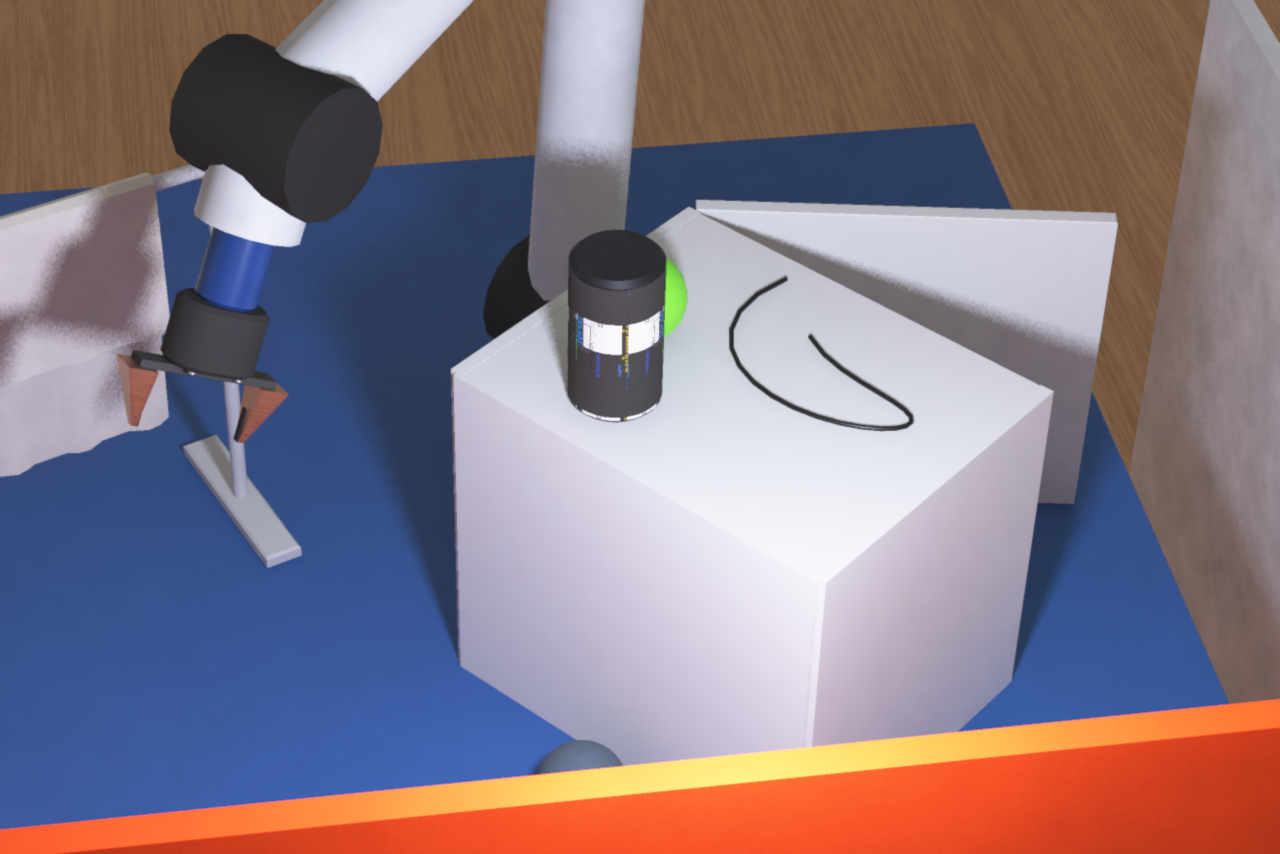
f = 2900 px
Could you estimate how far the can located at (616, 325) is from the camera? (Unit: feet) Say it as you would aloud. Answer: six feet
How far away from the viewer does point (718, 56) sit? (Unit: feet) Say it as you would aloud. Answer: fifteen feet
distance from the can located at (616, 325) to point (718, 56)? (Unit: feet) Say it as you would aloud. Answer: eight feet
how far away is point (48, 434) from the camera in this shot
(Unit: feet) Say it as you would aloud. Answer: seven feet
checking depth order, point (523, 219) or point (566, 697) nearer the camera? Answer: point (566, 697)
